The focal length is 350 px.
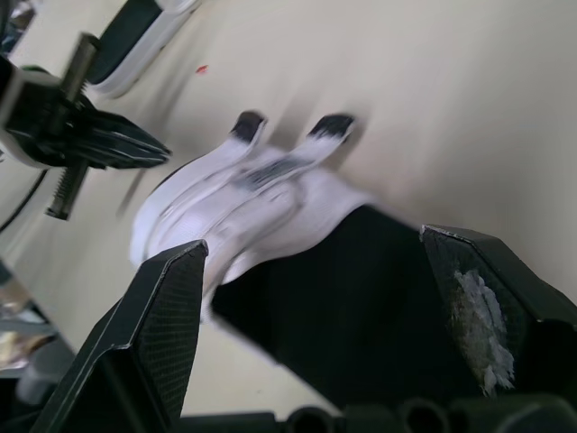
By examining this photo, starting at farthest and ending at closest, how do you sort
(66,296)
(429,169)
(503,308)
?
(66,296) > (429,169) > (503,308)

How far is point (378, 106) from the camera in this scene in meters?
0.196

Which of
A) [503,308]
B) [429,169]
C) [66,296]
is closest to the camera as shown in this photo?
[503,308]

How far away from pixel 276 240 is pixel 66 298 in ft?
0.693

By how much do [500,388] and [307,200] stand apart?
119 mm

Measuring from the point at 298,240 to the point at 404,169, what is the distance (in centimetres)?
6.4

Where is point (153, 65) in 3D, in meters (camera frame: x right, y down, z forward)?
(-0.134, -0.150, 0.345)

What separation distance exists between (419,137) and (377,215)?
0.049 m

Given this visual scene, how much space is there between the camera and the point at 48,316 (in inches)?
11.02

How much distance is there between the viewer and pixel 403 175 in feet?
0.569

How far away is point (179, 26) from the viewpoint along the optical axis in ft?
1.173

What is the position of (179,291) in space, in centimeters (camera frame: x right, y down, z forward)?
(-2.5, 1.7, 7.9)

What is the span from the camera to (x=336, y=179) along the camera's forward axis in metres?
0.183

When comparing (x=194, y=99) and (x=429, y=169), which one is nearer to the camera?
(x=429, y=169)

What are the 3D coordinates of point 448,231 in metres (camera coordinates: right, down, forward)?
(0.039, 0.003, 0.087)

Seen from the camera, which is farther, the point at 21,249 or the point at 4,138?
the point at 21,249

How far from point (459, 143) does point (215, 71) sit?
0.672ft

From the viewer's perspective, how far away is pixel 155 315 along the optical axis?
0.067m

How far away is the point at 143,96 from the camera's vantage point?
13.04 inches

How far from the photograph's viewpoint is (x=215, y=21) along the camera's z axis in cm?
31.9

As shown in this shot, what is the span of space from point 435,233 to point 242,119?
0.490 feet

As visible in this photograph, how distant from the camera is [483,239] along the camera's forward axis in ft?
0.249
